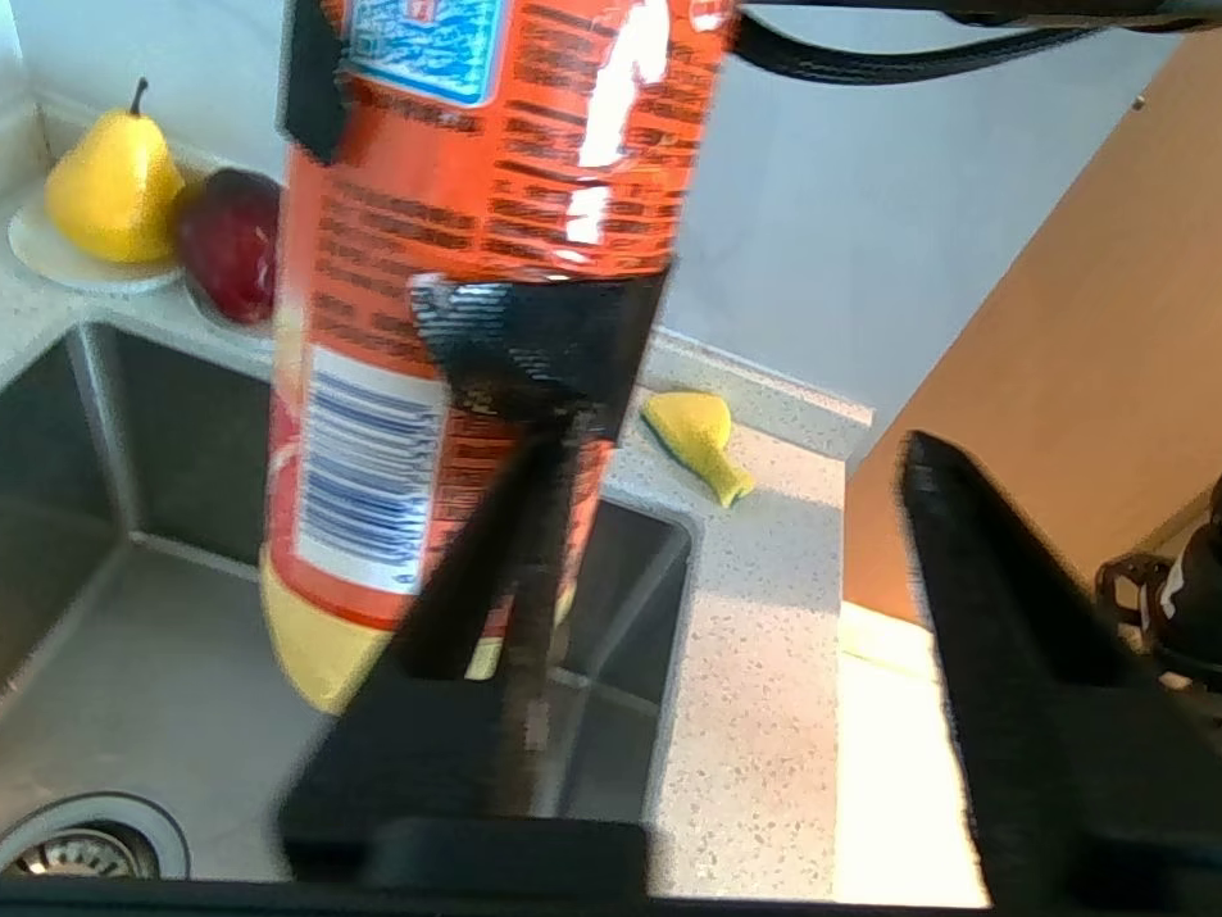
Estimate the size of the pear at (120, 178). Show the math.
True size ~ 7.3 cm
Endpoints: (47, 205), (172, 161)
Apparent size = sqrt((172 - 47)**2 + (205 - 161)**2) = 133 px
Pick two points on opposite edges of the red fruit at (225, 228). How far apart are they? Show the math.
True size ~ 8.3 cm
Endpoints: (220, 312), (230, 168)
Apparent size = sqrt((230 - 220)**2 + (312 - 168)**2) = 144 px
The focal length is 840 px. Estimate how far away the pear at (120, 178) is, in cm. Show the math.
Distance = focal length * true size / apparent size = 840 * 7.3 / 133 = 46.1 cm
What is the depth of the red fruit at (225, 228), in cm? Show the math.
Distance = focal length * true size / apparent size = 840 * 8.3 / 144 = 48.4 cm
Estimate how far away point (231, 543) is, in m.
0.605
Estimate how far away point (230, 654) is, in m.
0.606
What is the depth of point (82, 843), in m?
0.496
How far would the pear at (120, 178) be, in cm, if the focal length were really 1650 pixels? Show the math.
Distance = focal length * true size / apparent size = 1650 * 7.3 / 133 = 90.6 cm
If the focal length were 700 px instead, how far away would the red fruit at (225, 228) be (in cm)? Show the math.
Distance = focal length * true size / apparent size = 700 * 8.3 / 144 = 40.3 cm
